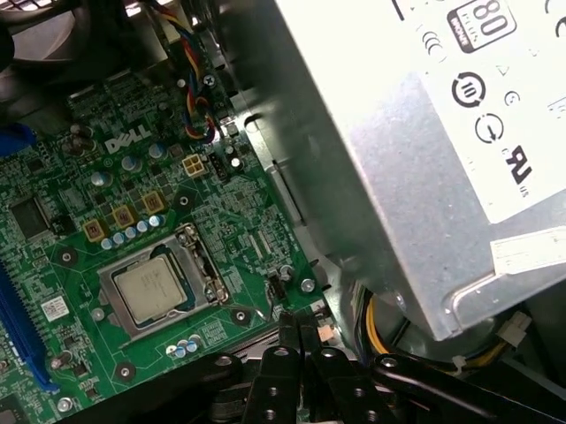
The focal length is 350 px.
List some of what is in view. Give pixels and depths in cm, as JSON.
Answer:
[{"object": "cpu", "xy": [150, 290], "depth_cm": 19.8}]

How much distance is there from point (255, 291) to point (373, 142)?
0.157 metres

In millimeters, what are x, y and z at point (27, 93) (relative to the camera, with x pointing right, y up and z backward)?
(-107, 53, -146)

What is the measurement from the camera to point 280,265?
0.208 metres

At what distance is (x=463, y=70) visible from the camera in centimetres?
6.5

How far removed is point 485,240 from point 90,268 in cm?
20.4

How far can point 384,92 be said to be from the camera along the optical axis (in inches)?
2.54

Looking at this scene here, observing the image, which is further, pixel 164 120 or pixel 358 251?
pixel 164 120

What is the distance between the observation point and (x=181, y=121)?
0.666 feet

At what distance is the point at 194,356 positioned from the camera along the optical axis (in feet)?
0.674

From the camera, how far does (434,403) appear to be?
8.9cm

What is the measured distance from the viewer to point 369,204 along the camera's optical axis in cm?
6.8

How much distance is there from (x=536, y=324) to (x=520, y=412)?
16.3 cm

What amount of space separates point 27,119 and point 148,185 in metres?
0.065

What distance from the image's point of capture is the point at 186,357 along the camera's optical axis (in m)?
0.205

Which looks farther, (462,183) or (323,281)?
(323,281)

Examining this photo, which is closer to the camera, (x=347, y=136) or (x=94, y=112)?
(x=347, y=136)

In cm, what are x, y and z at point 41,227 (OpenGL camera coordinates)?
(-13.8, -0.5, -19.9)
